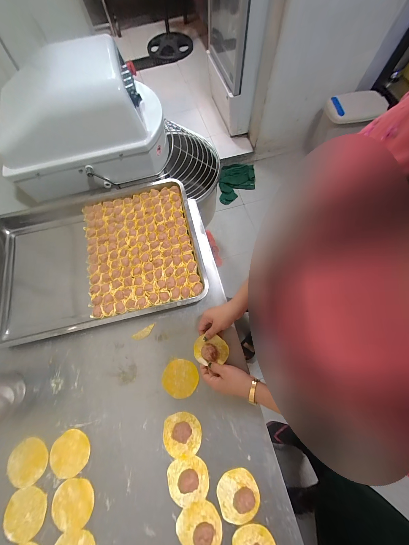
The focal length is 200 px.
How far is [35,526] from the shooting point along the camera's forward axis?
15.56 inches

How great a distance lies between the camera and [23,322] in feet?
2.116

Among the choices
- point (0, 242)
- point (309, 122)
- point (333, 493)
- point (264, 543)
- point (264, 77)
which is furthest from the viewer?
point (309, 122)

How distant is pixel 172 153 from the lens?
30.51 inches

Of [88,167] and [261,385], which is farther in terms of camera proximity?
[88,167]

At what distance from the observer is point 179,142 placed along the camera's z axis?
2.574 ft

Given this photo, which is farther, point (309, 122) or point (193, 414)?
point (309, 122)

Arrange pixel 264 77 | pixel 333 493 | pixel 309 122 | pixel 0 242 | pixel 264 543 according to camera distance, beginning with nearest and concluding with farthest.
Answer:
pixel 264 543 → pixel 0 242 → pixel 333 493 → pixel 264 77 → pixel 309 122

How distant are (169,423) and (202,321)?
0.231 m

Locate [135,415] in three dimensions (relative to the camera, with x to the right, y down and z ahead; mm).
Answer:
(-157, 324, 457)

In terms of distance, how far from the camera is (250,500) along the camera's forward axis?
385 millimetres

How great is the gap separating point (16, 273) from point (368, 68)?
2.015m

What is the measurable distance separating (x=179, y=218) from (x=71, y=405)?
1.739ft

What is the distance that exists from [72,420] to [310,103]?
195.5cm

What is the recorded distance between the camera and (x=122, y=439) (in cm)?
44.2

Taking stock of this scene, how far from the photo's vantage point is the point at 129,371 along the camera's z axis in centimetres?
48.8

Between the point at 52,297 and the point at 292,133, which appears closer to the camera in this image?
the point at 52,297

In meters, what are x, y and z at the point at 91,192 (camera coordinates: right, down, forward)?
(-0.408, -0.290, 0.732)

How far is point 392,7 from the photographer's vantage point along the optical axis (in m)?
0.931

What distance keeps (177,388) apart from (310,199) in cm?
165.5

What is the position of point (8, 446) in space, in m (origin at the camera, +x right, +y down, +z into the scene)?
(-0.508, 0.450, 0.524)

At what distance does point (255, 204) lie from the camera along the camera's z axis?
5.145 feet

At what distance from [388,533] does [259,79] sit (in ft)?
5.733
